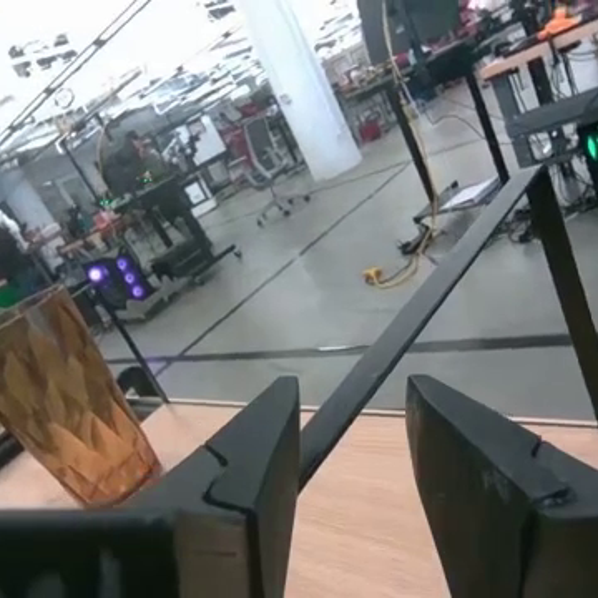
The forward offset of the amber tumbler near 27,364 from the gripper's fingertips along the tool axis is 252 millimetres.
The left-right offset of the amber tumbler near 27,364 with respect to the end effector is 209 millimetres to the left.
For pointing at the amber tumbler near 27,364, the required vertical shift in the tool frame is down.
